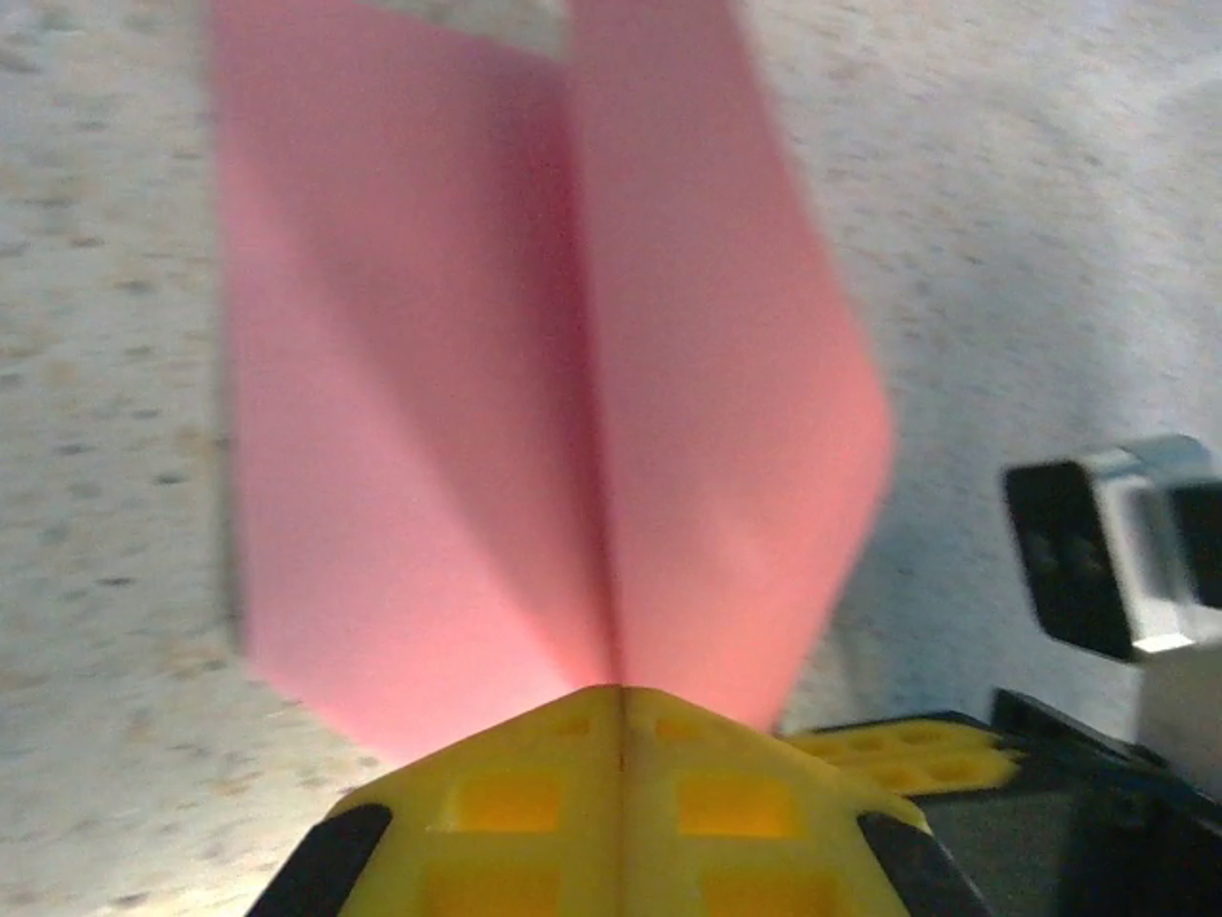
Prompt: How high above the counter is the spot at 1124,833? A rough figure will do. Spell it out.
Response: sixty-seven millimetres

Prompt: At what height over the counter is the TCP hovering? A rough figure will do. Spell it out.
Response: forty-five millimetres

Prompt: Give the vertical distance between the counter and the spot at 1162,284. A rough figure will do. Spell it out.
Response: zero millimetres

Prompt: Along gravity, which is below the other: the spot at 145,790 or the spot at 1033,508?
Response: the spot at 145,790

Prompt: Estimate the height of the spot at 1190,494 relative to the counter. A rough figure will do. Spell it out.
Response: seventy-one millimetres

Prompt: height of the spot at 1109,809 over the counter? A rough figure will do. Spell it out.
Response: sixty-five millimetres

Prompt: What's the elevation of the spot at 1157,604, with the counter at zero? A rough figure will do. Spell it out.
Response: sixty-six millimetres

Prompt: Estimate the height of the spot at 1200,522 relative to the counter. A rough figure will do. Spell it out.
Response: seventy-three millimetres

